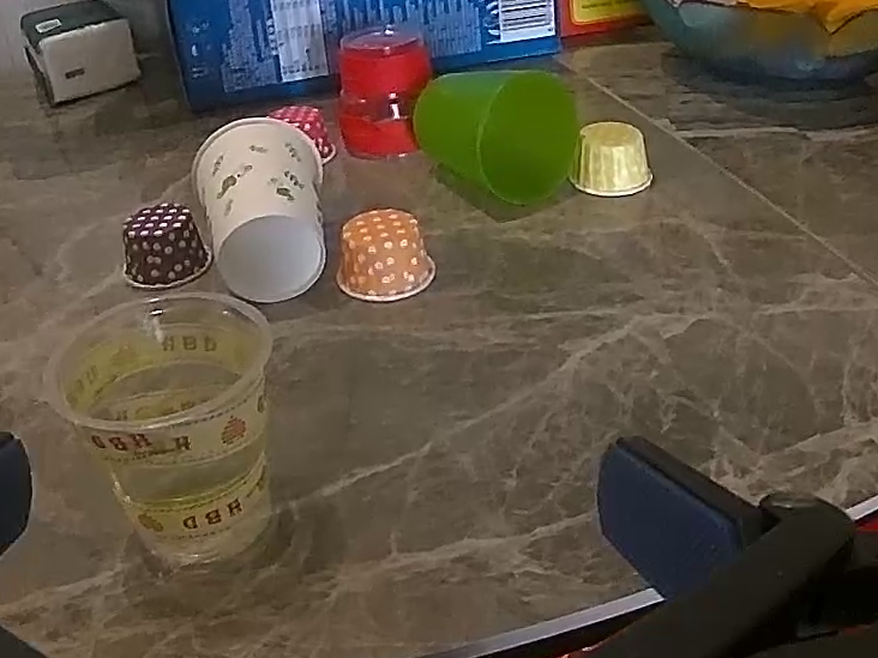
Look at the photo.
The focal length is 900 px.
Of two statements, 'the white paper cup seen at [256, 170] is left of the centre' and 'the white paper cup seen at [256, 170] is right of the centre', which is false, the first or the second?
the second
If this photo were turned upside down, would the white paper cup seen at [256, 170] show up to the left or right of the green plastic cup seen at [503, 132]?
right
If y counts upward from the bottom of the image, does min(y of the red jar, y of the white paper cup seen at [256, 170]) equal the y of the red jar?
no
